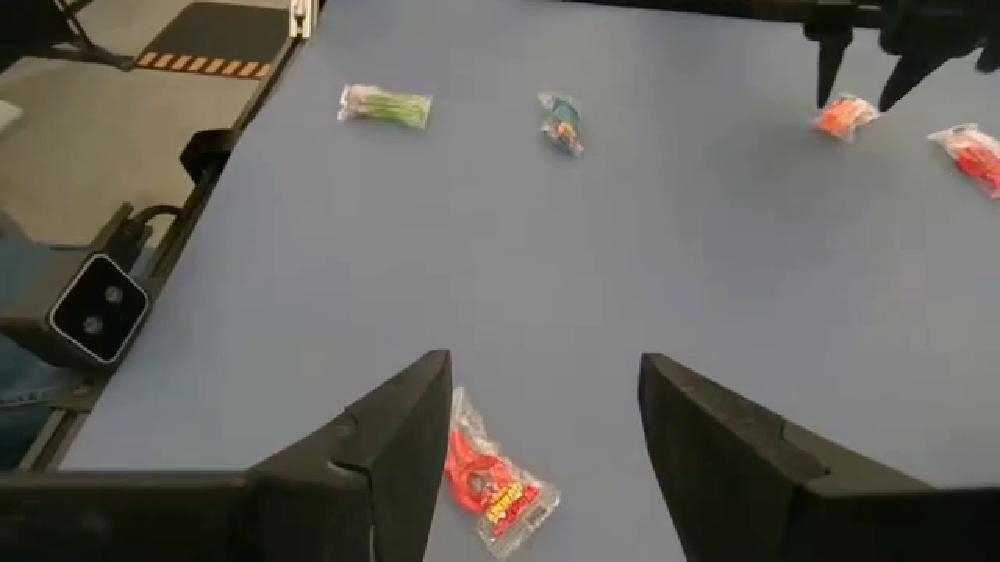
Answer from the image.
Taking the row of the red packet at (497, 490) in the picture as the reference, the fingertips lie above it.
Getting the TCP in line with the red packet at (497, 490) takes 1.4 centimetres to the left and 10.8 centimetres down.
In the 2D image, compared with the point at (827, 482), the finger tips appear higher.
